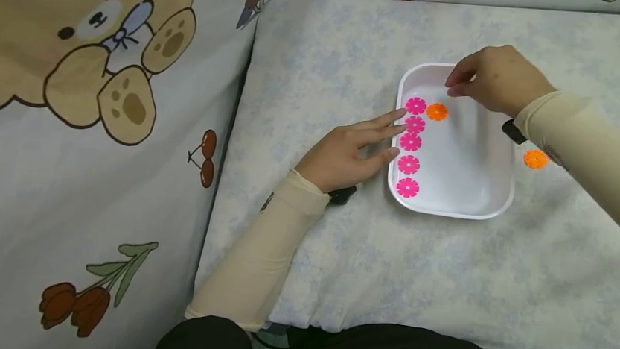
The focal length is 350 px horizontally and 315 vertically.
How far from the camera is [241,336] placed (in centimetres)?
43.6

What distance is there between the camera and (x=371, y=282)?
1.585ft

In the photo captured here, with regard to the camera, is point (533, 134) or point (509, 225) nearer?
point (533, 134)

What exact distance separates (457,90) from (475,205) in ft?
0.595

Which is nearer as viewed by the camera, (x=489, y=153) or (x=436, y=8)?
(x=489, y=153)

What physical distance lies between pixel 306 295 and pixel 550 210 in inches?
14.47

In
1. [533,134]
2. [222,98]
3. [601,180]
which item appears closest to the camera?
[601,180]

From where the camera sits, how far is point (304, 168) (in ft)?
1.480

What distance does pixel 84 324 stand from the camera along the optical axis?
0.340m

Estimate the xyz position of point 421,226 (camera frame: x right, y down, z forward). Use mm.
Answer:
(162, 83, 499)

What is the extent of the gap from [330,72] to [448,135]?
226mm

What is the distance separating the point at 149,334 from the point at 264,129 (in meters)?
0.335

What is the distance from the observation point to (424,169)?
513 millimetres

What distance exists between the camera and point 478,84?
40.0cm

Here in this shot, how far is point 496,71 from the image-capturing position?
1.182 feet

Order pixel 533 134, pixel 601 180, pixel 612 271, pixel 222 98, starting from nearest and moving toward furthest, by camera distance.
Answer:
1. pixel 601 180
2. pixel 533 134
3. pixel 612 271
4. pixel 222 98

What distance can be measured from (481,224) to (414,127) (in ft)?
0.612

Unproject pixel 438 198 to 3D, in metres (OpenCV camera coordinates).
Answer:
(0.185, 0.039, 0.490)

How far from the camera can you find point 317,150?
0.450 metres

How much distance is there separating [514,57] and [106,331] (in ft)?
1.745

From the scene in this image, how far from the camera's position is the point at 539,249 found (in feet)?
1.517

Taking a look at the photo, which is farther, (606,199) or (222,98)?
(222,98)

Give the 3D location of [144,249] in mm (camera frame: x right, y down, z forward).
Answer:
(-183, 92, 416)
